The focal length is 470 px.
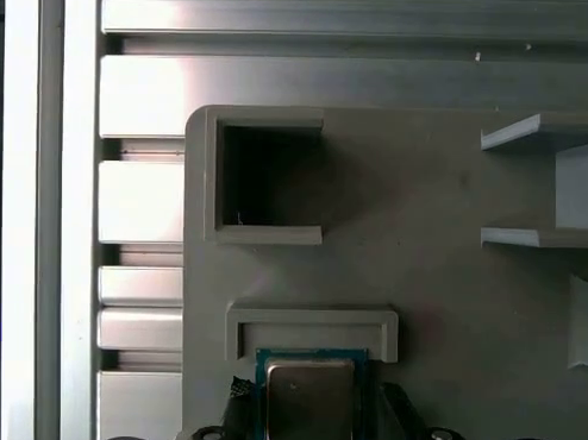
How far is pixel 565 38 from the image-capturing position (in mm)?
177

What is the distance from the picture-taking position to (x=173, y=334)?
7.00 inches

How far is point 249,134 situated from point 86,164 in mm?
72

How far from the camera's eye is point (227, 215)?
141mm

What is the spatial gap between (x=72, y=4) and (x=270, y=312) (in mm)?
137

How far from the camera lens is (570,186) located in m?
0.163

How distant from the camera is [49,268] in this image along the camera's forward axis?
0.583 feet

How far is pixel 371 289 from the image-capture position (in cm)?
17.1

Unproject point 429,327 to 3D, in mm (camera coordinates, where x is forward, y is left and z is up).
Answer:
(171, -49, -39)

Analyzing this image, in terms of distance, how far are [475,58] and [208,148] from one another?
4.41 inches

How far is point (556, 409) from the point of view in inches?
6.80

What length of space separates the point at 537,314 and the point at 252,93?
0.133 meters

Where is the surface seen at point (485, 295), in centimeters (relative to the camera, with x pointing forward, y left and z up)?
(17.1, -6.9, -2.7)

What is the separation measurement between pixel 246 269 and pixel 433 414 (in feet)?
0.284

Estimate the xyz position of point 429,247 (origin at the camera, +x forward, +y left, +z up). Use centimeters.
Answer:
(17.1, -4.9, -1.0)

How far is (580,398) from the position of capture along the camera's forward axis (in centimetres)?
17.3

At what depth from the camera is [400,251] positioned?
0.171 m

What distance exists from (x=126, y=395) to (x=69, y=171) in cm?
8.7
